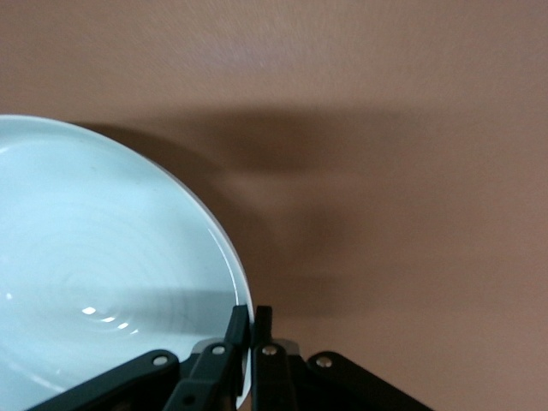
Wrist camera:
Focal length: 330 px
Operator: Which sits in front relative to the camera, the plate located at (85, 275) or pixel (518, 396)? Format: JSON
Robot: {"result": "plate located at (85, 275)"}
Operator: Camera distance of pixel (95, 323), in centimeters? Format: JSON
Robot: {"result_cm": 17.9}
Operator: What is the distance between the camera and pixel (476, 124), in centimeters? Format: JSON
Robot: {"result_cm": 16.0}
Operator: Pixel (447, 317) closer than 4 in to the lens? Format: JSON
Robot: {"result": false}
